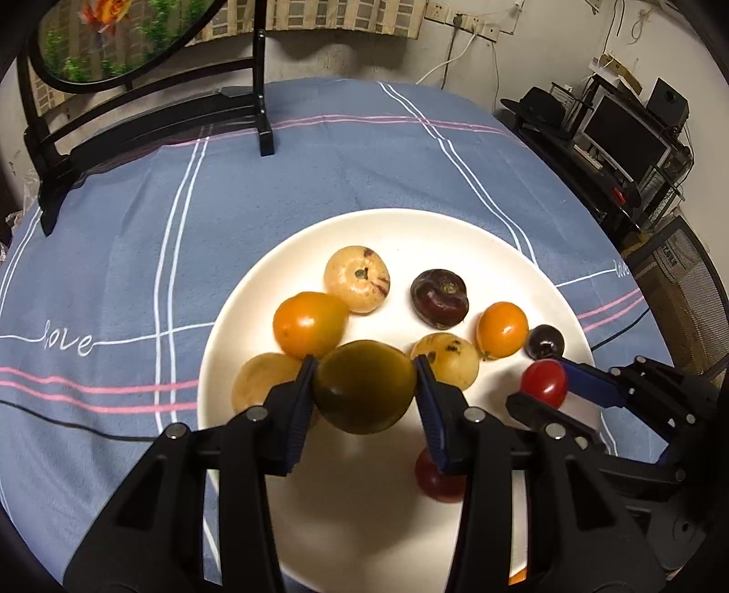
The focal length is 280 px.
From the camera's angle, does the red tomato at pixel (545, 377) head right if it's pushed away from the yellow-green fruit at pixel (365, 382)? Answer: yes
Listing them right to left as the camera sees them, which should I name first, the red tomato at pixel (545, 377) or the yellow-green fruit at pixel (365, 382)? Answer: the red tomato
